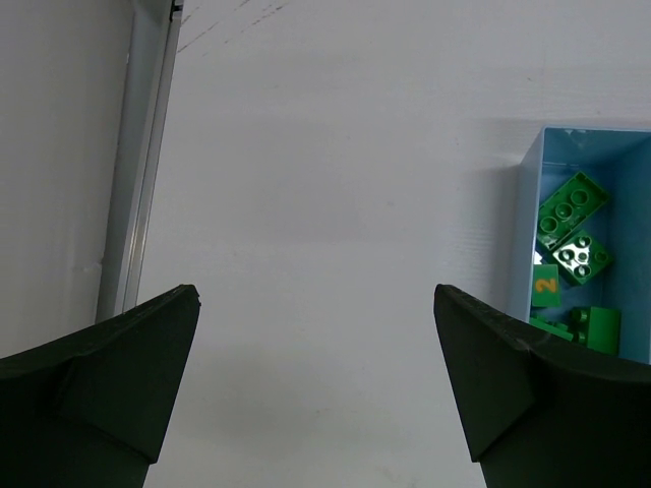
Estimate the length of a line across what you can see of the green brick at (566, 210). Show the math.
Physical span ≈ 3.1 cm
Opposite edges: (552, 195), (579, 225)
Span in pixels = √((579 - 552)² + (225 - 195)²) = 40 px
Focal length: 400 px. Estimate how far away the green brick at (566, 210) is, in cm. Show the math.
Distance from the camera = focal length · physical span / span in pixels = 400 · 3.1 / 40 = 31.0 cm
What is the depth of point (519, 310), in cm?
28.3
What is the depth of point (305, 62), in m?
0.403
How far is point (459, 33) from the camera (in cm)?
37.3
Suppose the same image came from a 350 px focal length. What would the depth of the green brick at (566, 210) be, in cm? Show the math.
Distance from the camera = focal length · physical span / span in pixels = 350 · 3.1 / 40 = 27.1 cm
